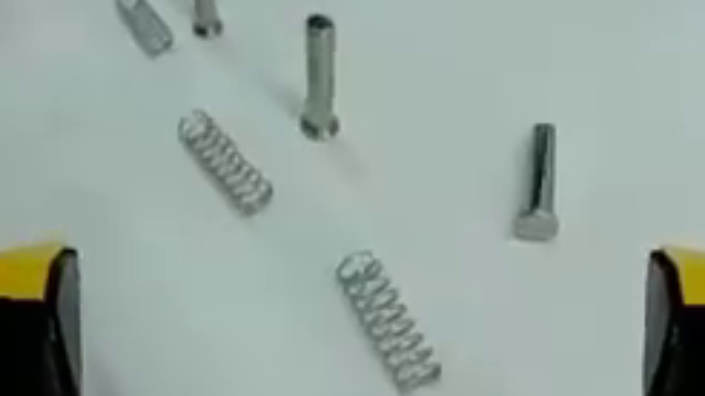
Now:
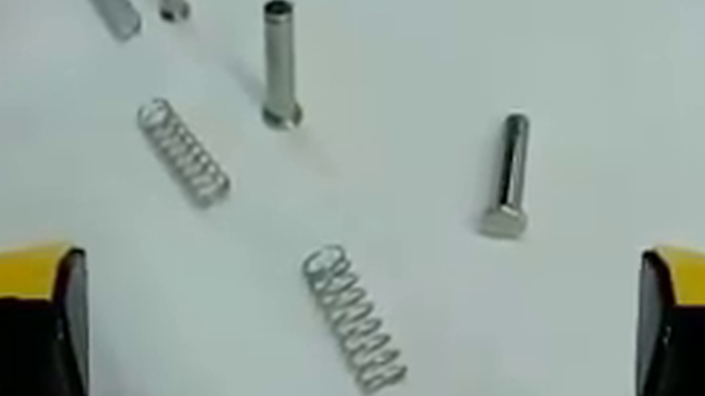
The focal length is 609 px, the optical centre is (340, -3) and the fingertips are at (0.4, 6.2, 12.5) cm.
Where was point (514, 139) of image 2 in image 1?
[544, 146]
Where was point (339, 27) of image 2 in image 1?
[370, 41]
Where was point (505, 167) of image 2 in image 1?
[537, 174]
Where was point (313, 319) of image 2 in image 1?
[348, 322]
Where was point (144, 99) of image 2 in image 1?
[185, 111]
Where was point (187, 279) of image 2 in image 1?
[228, 285]
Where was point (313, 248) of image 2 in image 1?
[346, 253]
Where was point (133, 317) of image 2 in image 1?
[173, 322]
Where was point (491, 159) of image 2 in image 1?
[523, 166]
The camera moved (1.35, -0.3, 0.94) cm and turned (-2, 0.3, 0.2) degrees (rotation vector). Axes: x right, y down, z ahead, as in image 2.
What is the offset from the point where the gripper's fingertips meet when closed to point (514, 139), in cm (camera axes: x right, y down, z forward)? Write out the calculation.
Same point in image 1: (544, 146)
Lens distortion: too large to triangulate
Depth by eye ≈ 24.3 cm
Right of the camera ≈ 7.3 cm
Down from the camera ≈ 5.9 cm
Offset = (right, down, depth) - fingertips = (7.3, 5.9, 24.3) - (0.4, 6.2, 12.5) = (6.9, -0.3, 11.8) cm
Between the fingers? no
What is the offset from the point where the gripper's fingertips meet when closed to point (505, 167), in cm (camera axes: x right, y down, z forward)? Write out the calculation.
Same point in image 1: (537, 174)
Lens distortion: too large to triangulate
Depth by eye ≈ 23.1 cm
Right of the camera ≈ 6.6 cm
Down from the camera ≈ 6.8 cm
Offset = (right, down, depth) - fingertips = (6.6, 6.8, 23.1) - (0.4, 6.2, 12.5) = (6.2, 0.6, 10.6) cm
Between the fingers? no
